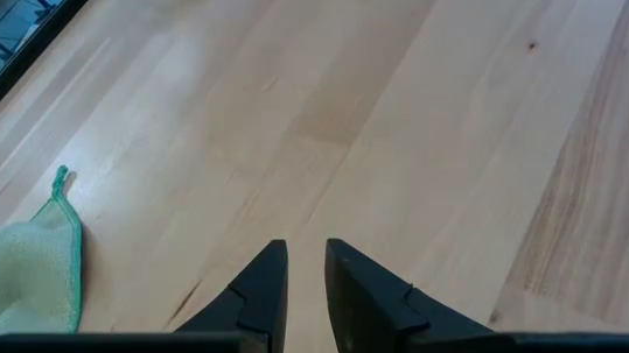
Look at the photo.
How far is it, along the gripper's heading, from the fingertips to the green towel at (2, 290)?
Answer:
roughly 13.3 cm
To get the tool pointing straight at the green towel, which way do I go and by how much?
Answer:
left: 20.0 cm, down: 10.2 cm
